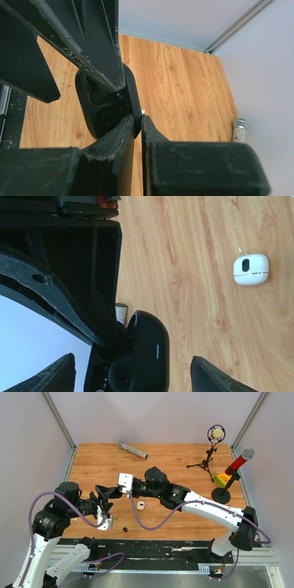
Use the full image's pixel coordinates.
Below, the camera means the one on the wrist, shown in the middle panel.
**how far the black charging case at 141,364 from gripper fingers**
About 8 millimeters

